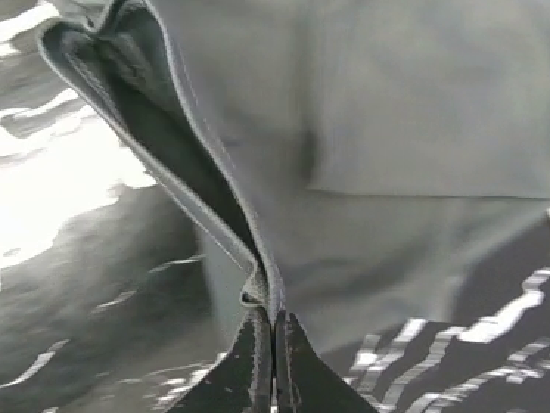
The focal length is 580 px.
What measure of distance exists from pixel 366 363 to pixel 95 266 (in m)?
0.159

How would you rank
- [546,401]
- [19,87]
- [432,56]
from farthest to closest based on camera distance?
[546,401] → [432,56] → [19,87]

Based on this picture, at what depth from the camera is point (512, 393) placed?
35.0 centimetres

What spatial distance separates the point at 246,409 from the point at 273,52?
0.742ft

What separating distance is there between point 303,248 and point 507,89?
0.138 metres

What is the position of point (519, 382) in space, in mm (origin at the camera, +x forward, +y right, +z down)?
(349, 152, 110)

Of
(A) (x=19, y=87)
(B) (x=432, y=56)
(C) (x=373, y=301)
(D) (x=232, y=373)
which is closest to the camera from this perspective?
(D) (x=232, y=373)

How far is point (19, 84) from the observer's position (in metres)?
0.264

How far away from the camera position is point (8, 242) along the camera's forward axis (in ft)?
0.904

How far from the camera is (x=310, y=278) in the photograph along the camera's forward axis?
1.013ft

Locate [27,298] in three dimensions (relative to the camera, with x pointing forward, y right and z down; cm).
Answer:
(28.2, -12.2, 4.6)

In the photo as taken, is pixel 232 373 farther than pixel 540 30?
No

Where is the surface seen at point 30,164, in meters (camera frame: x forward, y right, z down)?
(0.271, -0.114, -0.019)

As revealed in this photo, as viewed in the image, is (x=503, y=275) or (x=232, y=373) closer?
(x=232, y=373)

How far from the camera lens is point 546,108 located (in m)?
0.316

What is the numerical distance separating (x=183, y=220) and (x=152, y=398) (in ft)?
0.326

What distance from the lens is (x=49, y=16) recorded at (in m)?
0.261

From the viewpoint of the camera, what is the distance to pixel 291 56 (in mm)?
285

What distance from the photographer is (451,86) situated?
0.996 feet

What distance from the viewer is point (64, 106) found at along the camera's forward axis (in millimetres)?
270

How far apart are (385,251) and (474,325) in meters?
0.076

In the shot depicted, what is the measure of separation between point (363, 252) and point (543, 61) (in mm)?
140

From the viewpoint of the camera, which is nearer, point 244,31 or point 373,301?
point 244,31
